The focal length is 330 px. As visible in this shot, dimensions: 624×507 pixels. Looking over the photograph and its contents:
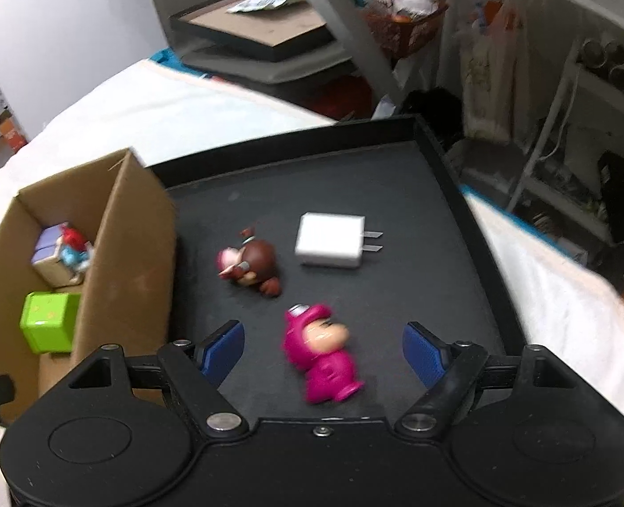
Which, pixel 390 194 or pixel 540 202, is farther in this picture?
pixel 540 202

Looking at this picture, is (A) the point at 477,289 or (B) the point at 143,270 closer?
(B) the point at 143,270

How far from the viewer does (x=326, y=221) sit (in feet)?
0.780

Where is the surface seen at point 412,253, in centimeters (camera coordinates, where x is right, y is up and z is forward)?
(7.4, 0.0, 23.6)

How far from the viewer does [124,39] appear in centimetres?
109.1

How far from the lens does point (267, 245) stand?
0.228 meters

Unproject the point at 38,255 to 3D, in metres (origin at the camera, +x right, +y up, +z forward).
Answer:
(-0.235, -0.004, 0.212)

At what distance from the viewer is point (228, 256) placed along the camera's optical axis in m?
0.225

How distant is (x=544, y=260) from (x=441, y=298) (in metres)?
0.094

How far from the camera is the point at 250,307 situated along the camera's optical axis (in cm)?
22.7

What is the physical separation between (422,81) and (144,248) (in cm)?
69.9

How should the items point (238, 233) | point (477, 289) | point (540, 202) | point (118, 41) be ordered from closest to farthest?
point (477, 289) < point (238, 233) < point (540, 202) < point (118, 41)

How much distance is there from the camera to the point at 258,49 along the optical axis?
1.553 ft

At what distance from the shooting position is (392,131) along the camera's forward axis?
29.0cm

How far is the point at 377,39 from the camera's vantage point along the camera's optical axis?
0.446m

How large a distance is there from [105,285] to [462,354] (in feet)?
0.542

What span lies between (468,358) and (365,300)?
0.464ft

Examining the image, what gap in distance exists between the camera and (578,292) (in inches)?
7.53

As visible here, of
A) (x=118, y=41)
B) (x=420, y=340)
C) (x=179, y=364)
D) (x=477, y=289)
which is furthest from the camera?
(x=118, y=41)

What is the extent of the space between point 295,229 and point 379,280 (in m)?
0.077

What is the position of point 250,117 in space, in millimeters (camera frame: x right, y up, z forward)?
(-71, 155, 354)

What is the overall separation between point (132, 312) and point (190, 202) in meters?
0.146
